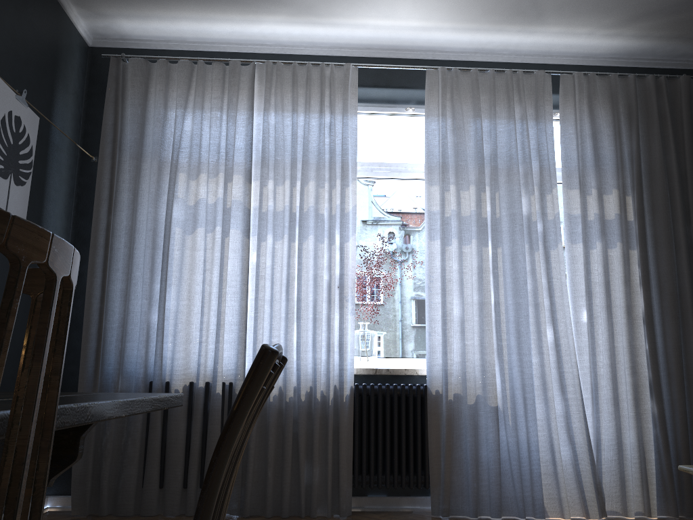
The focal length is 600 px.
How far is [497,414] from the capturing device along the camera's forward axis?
11.5ft

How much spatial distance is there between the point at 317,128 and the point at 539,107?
4.71ft

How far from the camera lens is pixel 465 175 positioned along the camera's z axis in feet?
12.4

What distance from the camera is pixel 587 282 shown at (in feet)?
12.1

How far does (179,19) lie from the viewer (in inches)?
150

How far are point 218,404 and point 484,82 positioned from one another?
2639 millimetres

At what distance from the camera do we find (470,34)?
3928 millimetres

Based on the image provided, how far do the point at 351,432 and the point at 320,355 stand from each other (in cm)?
48

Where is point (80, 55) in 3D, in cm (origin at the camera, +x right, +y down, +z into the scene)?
(-173, -138, 389)

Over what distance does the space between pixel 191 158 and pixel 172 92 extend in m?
0.48

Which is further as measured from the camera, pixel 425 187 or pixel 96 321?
pixel 425 187

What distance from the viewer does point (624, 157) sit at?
3.84m

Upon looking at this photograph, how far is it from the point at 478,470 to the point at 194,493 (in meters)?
1.63

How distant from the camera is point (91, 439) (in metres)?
3.40

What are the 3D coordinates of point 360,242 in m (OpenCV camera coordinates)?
(0.09, -0.19, 4.10)

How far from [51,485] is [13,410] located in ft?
2.73

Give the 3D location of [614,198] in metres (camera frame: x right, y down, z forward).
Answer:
(1.71, -0.45, 3.84)

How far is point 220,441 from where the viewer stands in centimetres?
86

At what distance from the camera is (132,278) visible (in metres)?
3.62

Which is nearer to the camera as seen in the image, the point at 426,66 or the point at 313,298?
the point at 313,298
